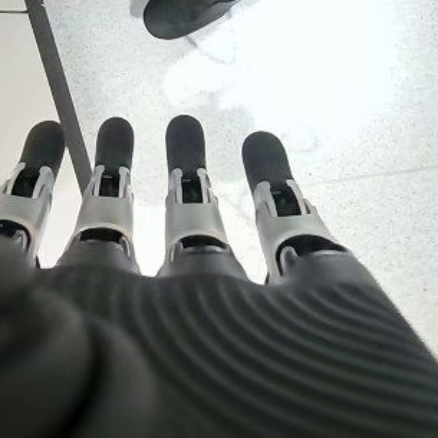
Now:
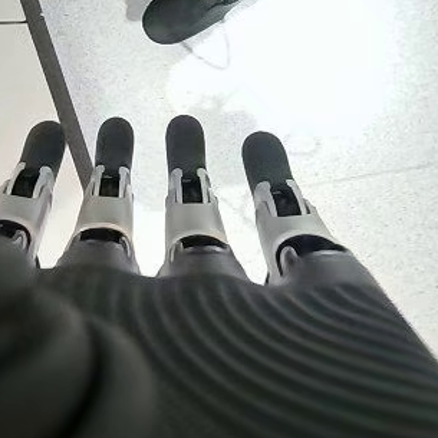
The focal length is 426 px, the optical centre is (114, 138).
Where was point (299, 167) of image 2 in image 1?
[295, 166]
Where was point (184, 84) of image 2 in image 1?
[182, 80]
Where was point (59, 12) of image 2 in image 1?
[60, 3]
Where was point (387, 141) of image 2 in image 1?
[381, 144]
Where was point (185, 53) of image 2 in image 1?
[187, 49]
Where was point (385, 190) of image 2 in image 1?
[377, 192]
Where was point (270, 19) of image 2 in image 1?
[270, 18]
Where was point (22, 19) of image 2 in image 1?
[22, 9]
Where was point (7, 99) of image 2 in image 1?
[5, 89]
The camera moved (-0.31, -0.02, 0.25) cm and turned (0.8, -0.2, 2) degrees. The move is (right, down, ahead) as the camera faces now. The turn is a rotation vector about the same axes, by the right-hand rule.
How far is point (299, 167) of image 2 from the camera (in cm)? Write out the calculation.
Match in image 1: (295, 166)
Lens distortion: small
Corrected for the turn = (295, 166) rotated by (-0.8, 0.2, -2) degrees = (298, 166)
Shift in x = 298 - 299 = -1 px, too small to triangulate
Depth ~ 53.2 cm
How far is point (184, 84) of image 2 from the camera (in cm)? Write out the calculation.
Match in image 1: (182, 80)
Lens distortion: small
Corrected for the turn = (182, 80) rotated by (-0.8, 0.2, -2) degrees = (181, 84)
Shift in x = 181 - 184 = -3 px, too small to triangulate
Depth ~ 53.7 cm
